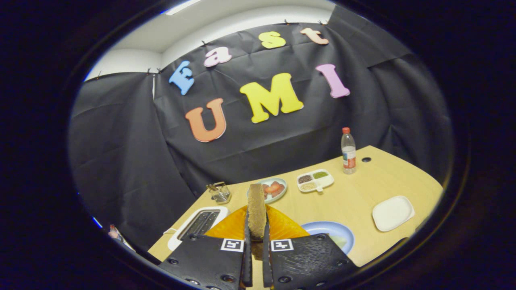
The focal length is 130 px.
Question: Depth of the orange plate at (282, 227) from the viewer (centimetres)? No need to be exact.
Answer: 9

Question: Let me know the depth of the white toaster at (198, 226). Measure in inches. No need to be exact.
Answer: 9

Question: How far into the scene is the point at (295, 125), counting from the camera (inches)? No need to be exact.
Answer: 32

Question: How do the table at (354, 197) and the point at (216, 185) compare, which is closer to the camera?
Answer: table at (354, 197)

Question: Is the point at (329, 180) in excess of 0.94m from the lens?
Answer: No

